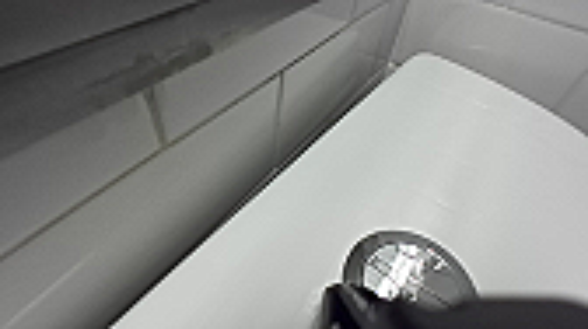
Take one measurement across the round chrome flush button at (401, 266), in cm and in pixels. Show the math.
Real span ≈ 5.8 cm
Edges: (354, 251), (473, 290)
Apparent span = √((473 − 354)² + (290 − 251)²) = 125 px
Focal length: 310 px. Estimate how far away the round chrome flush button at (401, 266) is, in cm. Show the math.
Depth = focal length × real span / apparent span = 310 × 5.8 / 125 = 14.4 cm
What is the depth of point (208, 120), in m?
0.142
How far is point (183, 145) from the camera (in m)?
0.136
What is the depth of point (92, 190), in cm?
10.8
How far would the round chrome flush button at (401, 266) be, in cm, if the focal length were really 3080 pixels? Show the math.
Depth = focal length × real span / apparent span = 3080 × 5.8 / 125 = 142.9 cm
